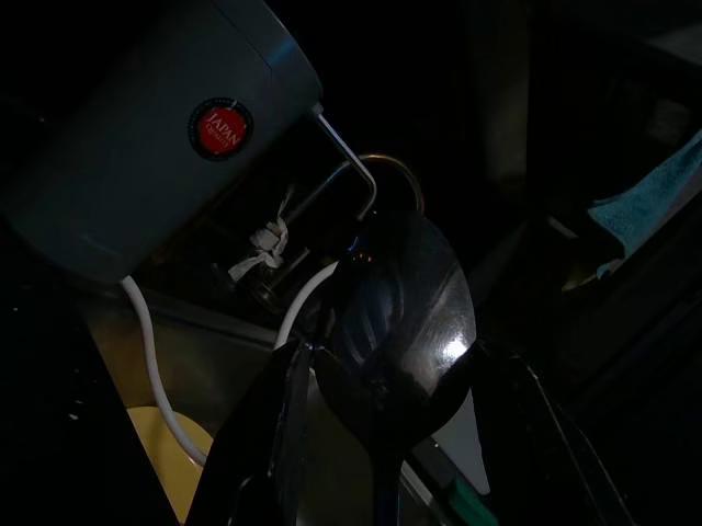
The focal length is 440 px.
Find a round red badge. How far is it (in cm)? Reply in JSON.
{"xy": [219, 130], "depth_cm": 31.0}
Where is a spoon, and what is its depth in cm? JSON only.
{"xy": [411, 317], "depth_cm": 10.6}
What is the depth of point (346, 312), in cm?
11.1
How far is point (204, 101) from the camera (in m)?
0.298
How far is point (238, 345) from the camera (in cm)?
59.7
